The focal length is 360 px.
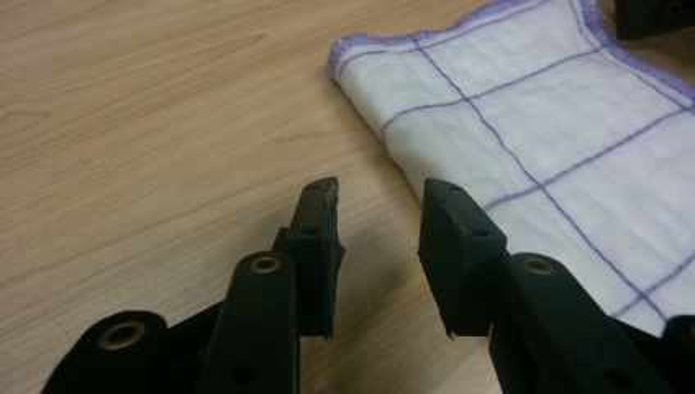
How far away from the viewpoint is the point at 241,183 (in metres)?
0.128

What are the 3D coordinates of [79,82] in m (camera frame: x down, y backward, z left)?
(-0.046, -0.143, 0.109)

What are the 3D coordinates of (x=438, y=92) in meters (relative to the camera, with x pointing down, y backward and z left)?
(-0.042, -0.141, -0.036)

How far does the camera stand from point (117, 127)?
0.134 m

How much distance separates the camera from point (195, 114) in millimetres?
141

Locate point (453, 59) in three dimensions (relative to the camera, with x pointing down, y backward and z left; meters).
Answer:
(-0.060, -0.156, -0.046)

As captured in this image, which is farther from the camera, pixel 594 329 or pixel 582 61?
pixel 582 61

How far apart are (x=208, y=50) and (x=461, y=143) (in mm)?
117

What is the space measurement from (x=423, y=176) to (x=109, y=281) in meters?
0.106

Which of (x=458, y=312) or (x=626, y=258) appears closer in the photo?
(x=458, y=312)

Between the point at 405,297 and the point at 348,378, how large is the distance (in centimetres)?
2.9

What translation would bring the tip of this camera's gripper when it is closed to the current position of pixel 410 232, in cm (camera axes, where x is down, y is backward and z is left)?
(0.5, -1.1, -1.2)

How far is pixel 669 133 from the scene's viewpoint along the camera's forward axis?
0.489ft

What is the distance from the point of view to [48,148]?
12.7 cm

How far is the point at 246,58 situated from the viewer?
158 millimetres

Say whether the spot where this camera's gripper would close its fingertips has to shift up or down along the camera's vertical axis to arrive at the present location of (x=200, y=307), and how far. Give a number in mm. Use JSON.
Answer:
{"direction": "down", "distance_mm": 25}

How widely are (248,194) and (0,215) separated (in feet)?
0.255

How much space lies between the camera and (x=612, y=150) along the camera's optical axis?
0.467 ft

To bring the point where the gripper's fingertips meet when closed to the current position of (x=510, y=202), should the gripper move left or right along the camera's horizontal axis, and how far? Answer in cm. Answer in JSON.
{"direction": "right", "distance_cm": 4.7}

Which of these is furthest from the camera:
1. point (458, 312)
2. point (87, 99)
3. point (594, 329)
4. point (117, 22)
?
point (117, 22)

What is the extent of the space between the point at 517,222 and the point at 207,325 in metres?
0.100

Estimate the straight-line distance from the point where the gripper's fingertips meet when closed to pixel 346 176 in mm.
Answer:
27

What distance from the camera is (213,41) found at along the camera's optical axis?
0.162m

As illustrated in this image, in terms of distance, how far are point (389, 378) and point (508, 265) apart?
0.053 meters

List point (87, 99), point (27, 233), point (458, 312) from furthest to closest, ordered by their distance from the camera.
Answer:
point (87, 99), point (27, 233), point (458, 312)

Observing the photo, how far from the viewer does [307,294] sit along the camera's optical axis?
0.075 m
